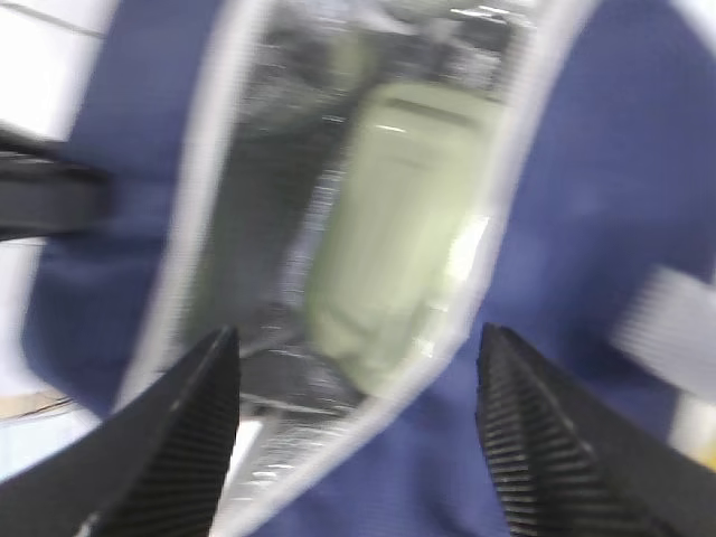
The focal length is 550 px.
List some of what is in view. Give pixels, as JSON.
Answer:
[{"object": "pale-green-lidded lunch box", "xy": [392, 224]}]

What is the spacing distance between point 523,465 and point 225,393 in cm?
5.6

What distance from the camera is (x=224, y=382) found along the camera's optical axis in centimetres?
10.7

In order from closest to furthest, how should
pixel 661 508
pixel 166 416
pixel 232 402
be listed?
1. pixel 661 508
2. pixel 166 416
3. pixel 232 402

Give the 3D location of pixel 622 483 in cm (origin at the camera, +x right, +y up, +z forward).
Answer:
(3.1, -2.8, 6.5)

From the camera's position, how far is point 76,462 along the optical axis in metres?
0.07

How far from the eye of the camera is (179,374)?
0.316 ft

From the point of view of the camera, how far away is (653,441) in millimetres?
75

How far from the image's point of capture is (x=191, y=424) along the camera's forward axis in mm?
90

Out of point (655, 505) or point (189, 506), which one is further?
point (189, 506)

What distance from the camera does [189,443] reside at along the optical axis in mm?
89

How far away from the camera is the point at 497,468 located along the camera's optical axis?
106 mm

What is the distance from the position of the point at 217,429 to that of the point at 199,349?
0.01 meters

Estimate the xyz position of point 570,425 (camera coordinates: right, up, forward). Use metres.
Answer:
(0.030, -0.026, 0.079)

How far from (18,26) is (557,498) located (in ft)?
1.61

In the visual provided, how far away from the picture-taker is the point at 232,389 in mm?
112

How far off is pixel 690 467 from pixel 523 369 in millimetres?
30

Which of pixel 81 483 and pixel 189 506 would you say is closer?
pixel 81 483
